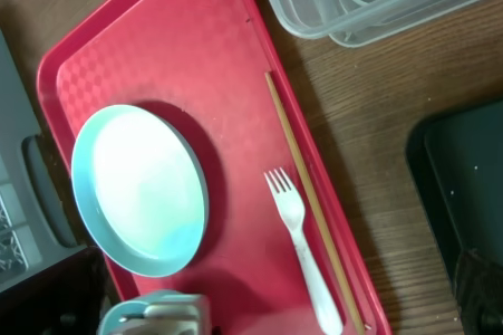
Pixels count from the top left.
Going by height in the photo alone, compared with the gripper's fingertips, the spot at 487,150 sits higher.
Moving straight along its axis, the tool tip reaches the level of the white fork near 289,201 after 18.9 cm.
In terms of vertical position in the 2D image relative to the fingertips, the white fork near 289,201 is further up.
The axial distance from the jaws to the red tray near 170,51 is 27.8 cm.
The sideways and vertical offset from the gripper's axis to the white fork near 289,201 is 0.7 cm to the right and 11.3 cm down.
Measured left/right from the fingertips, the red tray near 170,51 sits 10.8 cm to the left.
